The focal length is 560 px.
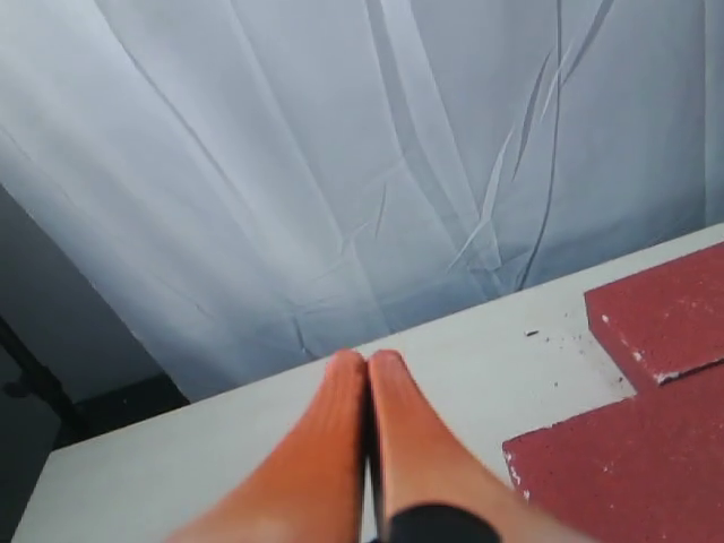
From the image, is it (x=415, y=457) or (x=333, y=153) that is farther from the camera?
(x=333, y=153)

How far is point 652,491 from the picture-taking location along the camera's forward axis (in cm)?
36.8

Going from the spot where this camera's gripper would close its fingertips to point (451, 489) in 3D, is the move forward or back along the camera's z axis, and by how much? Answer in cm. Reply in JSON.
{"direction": "back", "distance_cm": 5.1}

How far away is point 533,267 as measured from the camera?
69.7 centimetres

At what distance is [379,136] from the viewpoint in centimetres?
58.2

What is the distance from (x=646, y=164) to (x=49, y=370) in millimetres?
753

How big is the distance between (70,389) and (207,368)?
0.604 ft

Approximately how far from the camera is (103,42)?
0.501 m

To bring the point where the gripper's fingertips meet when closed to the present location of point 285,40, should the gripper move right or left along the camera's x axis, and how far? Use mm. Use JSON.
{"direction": "left", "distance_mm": 70}

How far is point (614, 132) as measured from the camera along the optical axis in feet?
2.024

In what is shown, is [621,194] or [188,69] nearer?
[188,69]

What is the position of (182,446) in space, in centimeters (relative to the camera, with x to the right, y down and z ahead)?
(-19.3, 21.8, 61.1)

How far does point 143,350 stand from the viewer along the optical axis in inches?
28.31

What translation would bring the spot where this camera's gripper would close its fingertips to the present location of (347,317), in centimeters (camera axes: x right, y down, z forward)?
(-1.7, 5.8, 58.3)

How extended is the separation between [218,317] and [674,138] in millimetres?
569

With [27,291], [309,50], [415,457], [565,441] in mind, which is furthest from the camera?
[27,291]

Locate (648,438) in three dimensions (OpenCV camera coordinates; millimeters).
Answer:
(204, 136, 398)

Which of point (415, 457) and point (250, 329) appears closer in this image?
point (415, 457)

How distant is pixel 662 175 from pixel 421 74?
319 mm

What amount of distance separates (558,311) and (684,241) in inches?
6.81

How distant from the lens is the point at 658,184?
65.8 centimetres

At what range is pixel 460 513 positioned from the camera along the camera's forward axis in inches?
2.47

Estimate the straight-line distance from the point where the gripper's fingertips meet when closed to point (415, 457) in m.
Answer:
0.044

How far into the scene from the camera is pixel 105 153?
1.835 ft

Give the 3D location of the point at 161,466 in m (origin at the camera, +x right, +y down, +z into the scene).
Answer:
(-0.210, 0.234, 0.596)

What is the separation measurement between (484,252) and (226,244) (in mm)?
306

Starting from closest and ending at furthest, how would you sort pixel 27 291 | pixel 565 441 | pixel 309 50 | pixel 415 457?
pixel 415 457
pixel 565 441
pixel 309 50
pixel 27 291
